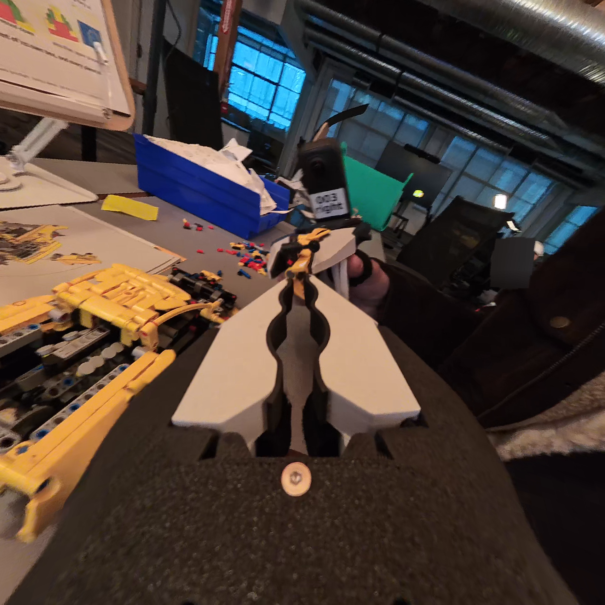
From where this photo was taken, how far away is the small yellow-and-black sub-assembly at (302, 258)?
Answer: 16.8 centimeters
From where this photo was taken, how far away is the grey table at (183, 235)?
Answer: 44.9 centimeters
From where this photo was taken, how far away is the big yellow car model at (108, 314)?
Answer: 16.7 centimeters
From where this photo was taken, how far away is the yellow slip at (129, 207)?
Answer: 45.7 centimeters
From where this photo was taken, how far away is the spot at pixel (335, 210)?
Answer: 29.3 centimeters
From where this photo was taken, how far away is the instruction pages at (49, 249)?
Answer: 28.9 centimeters
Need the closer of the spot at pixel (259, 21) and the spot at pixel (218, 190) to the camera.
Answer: The spot at pixel (218, 190)
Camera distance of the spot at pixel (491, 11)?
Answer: 241.6 centimeters
